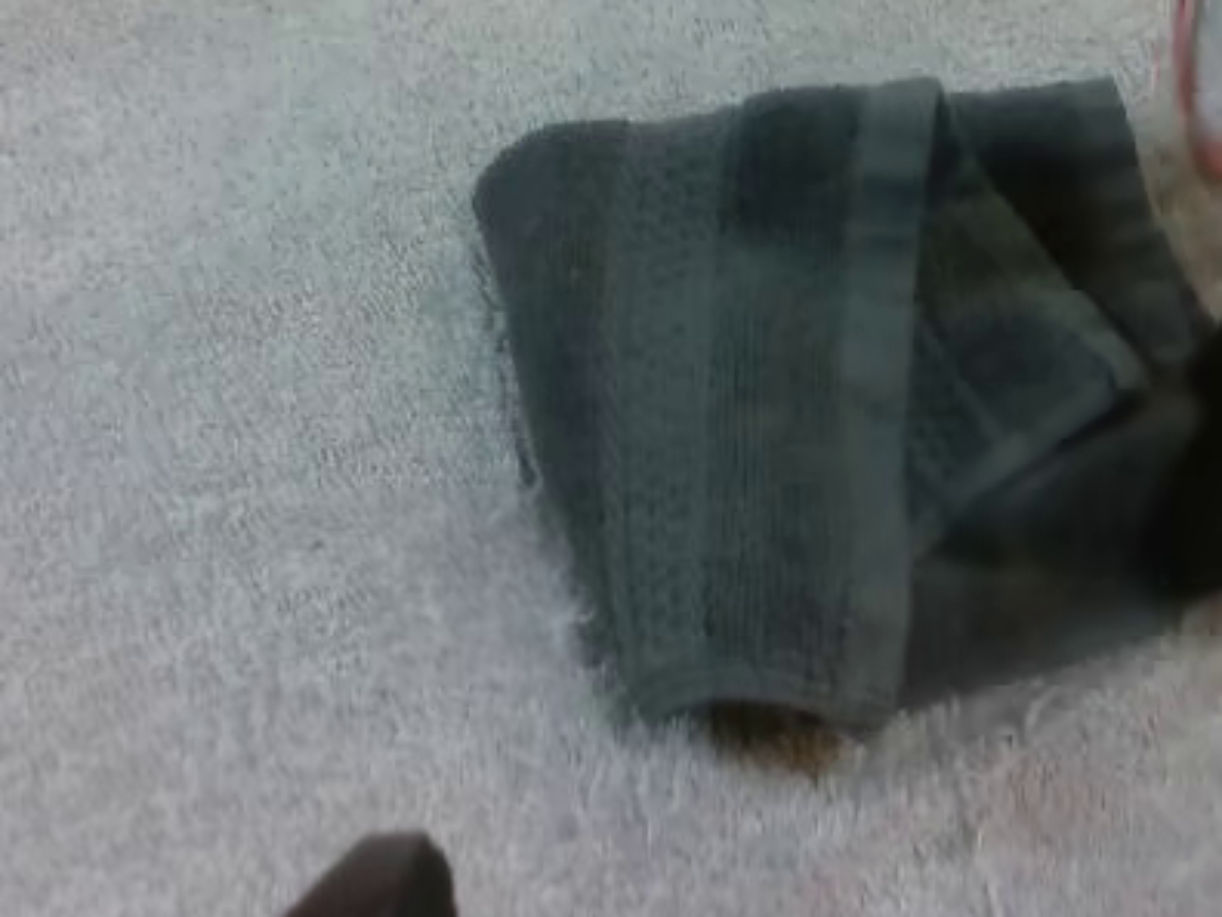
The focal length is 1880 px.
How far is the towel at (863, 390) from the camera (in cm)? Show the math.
True size ≈ 13.5 cm
Opposite edges: (807, 91), (922, 695)
Apparent size = √((922 - 807)² + (695 - 91)²) = 615 px
Distance from the camera = focal length × true size / apparent size = 1880 × 13.5 / 615 = 41.3 cm
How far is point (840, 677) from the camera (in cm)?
36.0
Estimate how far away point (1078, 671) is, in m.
0.380
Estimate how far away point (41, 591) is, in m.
0.354
